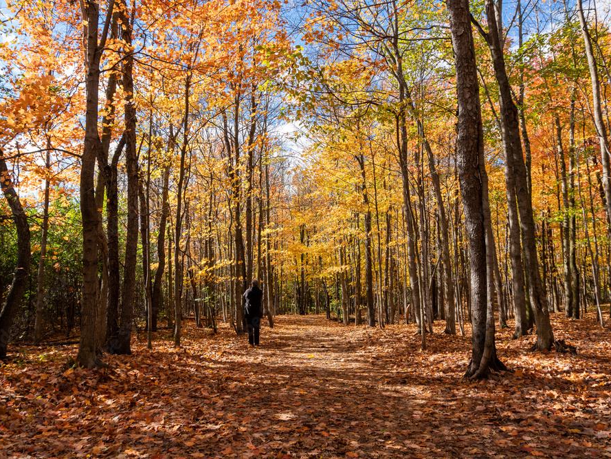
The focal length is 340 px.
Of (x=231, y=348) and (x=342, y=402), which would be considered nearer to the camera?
(x=342, y=402)

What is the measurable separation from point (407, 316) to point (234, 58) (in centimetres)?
1438

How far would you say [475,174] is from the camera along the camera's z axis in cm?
592

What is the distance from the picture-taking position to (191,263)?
1008 inches

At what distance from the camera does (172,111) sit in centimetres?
1128

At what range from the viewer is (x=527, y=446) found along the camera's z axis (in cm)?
333

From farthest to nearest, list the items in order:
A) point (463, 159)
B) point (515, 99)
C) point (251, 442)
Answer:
point (515, 99) → point (463, 159) → point (251, 442)

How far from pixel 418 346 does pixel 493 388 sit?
439 cm

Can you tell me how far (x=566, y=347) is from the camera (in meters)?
7.00

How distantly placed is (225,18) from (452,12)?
688 centimetres

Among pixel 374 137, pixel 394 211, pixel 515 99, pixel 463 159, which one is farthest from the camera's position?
pixel 394 211

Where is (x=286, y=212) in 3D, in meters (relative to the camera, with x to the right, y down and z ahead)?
(-1.62, -1.36, 28.25)

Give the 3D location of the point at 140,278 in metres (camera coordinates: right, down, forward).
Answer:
(-9.96, 2.94, 20.33)

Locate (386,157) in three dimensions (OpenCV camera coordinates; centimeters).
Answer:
(359, -322, 1547)

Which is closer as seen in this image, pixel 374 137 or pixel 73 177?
pixel 73 177

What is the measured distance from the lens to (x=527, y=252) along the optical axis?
7.91 m

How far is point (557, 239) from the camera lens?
65.4ft

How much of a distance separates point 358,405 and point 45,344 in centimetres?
1040

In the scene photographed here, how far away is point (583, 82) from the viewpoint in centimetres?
1225

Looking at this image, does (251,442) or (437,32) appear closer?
(251,442)

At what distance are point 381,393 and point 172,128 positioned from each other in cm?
1083

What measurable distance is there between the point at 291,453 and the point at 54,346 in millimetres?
10248

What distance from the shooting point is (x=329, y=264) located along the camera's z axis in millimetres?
26046
